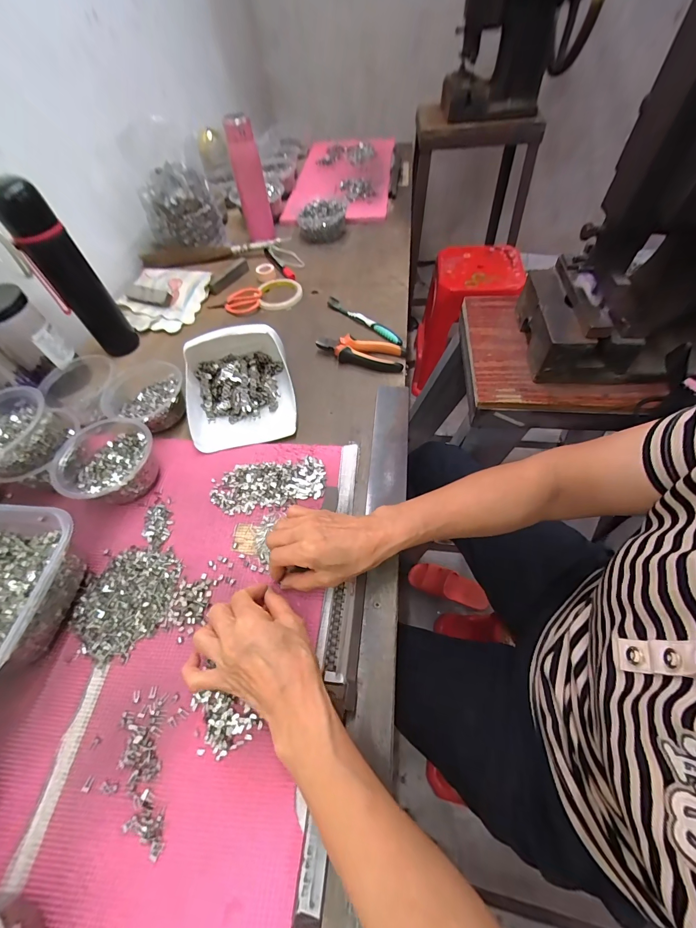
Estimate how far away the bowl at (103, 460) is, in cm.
45.2
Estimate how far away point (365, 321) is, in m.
0.631
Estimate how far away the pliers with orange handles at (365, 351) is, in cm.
58.3
